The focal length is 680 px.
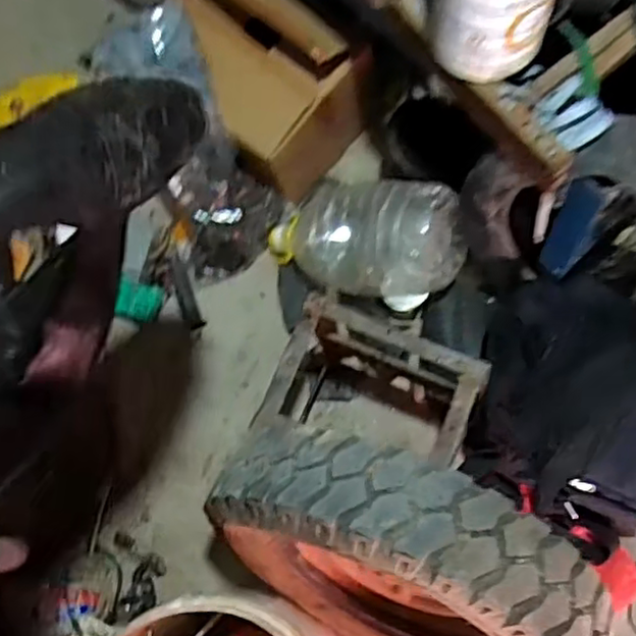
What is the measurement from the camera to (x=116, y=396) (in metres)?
1.25

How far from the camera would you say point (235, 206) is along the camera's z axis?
3.910 feet

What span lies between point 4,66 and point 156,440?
0.84 metres

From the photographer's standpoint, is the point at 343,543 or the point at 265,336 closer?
the point at 343,543

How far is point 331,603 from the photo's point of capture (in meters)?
0.98

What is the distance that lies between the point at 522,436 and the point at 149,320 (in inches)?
27.11

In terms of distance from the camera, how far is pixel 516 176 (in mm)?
864

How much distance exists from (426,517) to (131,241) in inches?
34.17

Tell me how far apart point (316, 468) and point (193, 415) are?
0.58 metres

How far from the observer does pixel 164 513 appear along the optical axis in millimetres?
1183

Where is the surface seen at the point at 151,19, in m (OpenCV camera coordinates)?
(-0.234, -0.413, 1.081)

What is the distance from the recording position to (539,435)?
97.7 cm

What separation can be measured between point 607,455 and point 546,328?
213 millimetres

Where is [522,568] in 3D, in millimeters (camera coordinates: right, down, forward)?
(197, 241, 613)

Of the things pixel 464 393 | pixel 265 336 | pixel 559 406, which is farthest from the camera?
pixel 265 336

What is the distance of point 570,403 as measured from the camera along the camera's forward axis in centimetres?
95.4

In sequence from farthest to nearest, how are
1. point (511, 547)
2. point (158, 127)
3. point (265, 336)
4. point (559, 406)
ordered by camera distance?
point (265, 336) > point (559, 406) > point (511, 547) > point (158, 127)

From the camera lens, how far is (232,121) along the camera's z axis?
1.11 metres

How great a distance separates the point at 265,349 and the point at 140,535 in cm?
39.7

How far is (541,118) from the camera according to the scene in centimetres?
81.1

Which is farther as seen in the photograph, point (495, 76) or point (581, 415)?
point (581, 415)

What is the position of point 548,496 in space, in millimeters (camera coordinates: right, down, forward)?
(351, 273, 983)

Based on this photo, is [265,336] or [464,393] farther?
[265,336]
